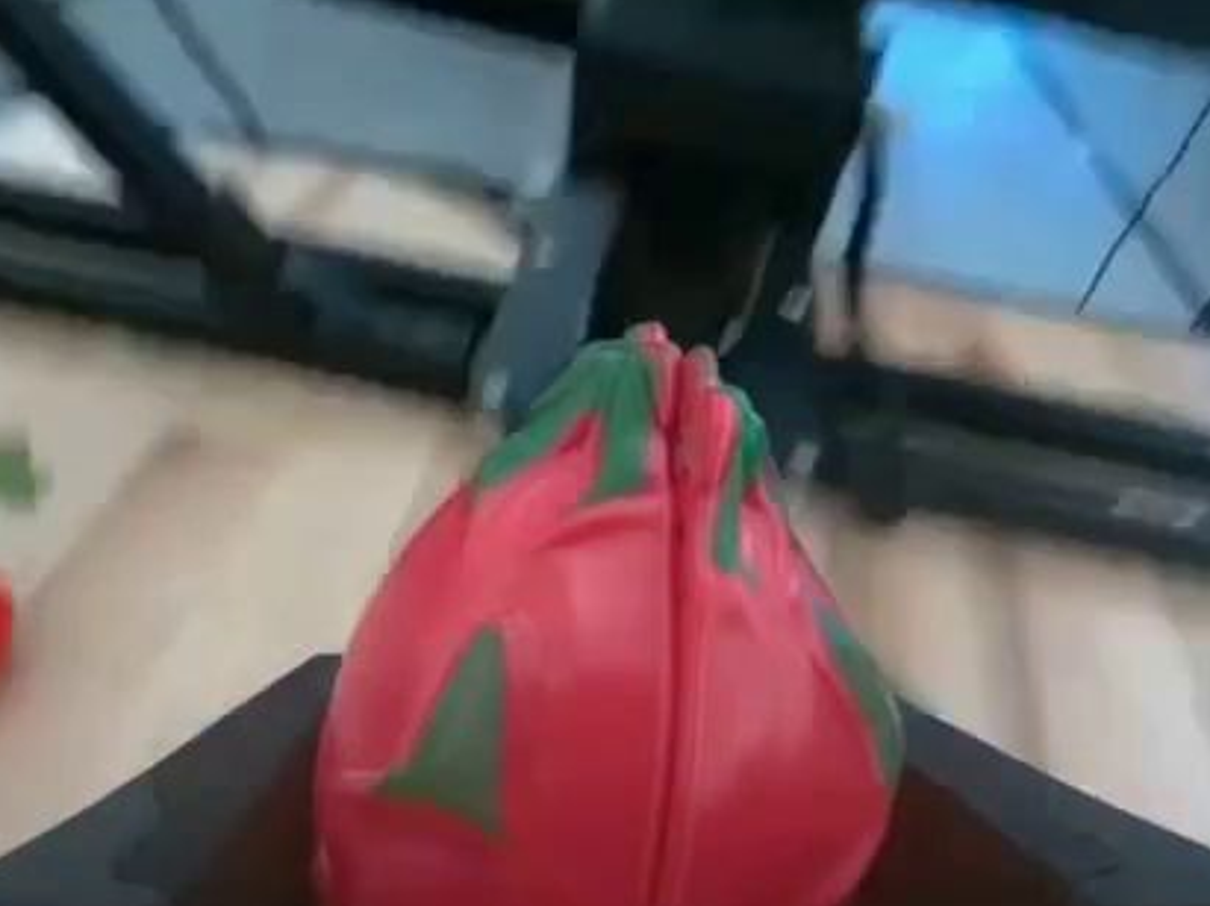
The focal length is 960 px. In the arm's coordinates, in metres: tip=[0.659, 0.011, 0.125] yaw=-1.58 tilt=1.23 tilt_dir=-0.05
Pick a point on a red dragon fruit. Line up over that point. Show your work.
Red dragon fruit: at (610, 748)
Where the gripper would land: (568, 684)
Offset right in the picture ≈ -0.004 m
Offset up in the picture ≈ -0.031 m
Picture right, in the arm's axes = (cos(yaw), sin(yaw)) = (cos(-1.58), sin(-1.58)) = (-0.009, -1.000)
Picture up, in the arm's axes = (-sin(yaw), cos(yaw)) = (1.000, -0.009)
Move = offset right × picture right + offset up × picture up = -0.004 × (-0.009, -1.000) + (-0.031) × (1.000, -0.009) = (-0.031, 0.004) m
Target = tip + move = (0.659, 0.011) + (-0.031, 0.004) = (0.628, 0.015) m
Length of the move = √((-0.031)² + 0.004²) = 0.031 m
Lined up before moving (within 0.02 m)? 0.031 ≥ 0.02, so no
